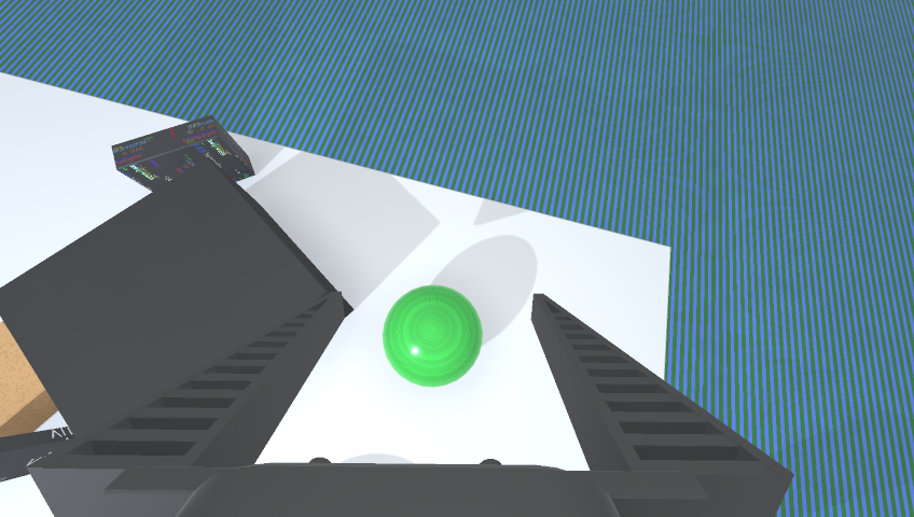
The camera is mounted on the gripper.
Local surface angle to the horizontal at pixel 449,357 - 35 degrees
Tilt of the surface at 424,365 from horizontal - 39 degrees
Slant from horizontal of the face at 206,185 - 0 degrees
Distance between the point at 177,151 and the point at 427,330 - 22.2 centimetres
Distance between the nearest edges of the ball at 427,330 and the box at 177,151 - 17.7 centimetres
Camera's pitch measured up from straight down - 19 degrees
